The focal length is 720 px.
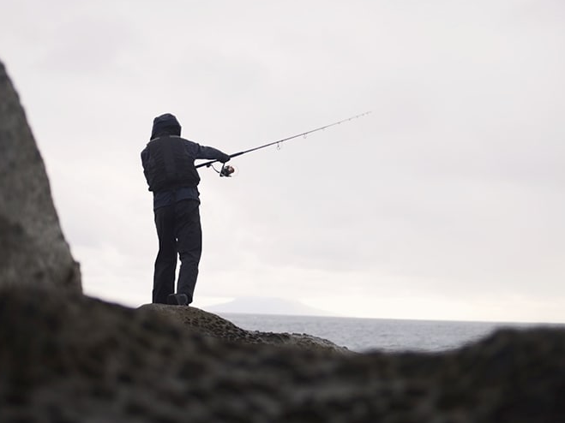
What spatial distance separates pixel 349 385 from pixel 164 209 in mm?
8025

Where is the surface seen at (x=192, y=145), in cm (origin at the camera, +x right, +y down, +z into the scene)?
(-124, -91, 991)

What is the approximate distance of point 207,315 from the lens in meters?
8.53

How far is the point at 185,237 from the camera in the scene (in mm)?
9964

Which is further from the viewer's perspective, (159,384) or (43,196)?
(43,196)

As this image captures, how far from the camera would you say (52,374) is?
1923mm

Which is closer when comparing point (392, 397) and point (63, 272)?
point (392, 397)

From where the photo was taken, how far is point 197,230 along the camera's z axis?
9.97 meters

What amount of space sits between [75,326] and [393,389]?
3.10 feet

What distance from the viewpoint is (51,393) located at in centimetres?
188

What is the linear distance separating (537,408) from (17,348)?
1.46m

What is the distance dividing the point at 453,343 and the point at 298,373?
66698mm

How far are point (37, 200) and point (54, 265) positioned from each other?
31 centimetres

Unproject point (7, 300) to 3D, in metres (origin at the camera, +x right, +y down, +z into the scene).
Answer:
(-0.79, 0.26, 2.08)

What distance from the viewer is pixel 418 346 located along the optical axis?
180 ft

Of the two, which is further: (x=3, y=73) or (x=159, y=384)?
(x=3, y=73)

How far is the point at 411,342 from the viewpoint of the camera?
64.1 m

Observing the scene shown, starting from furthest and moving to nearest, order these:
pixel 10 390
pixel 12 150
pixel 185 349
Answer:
1. pixel 12 150
2. pixel 185 349
3. pixel 10 390

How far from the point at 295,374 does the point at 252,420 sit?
0.84 feet

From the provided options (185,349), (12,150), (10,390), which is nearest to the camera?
(10,390)

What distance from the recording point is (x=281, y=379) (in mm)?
2184

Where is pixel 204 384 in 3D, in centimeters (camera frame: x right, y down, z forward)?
(-23, 51, 210)

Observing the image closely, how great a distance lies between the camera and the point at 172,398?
1993mm
